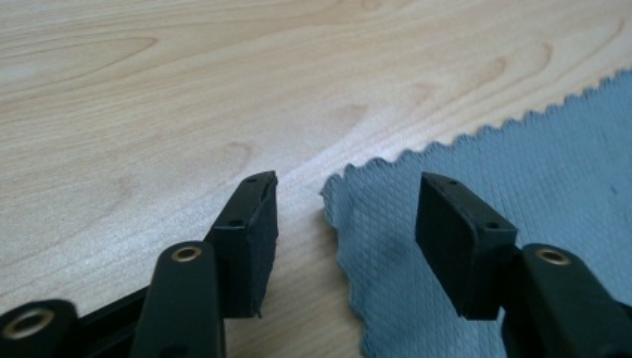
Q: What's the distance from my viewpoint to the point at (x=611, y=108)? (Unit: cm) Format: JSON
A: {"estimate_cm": 15.7}
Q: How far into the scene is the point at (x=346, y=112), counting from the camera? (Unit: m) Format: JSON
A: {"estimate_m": 0.134}
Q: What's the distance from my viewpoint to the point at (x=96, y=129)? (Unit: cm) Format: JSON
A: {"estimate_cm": 11.6}
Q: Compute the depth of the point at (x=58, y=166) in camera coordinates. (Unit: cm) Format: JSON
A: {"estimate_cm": 10.8}
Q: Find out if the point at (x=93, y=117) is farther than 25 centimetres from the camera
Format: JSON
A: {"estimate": false}
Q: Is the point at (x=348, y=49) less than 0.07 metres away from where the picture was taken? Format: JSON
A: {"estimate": false}
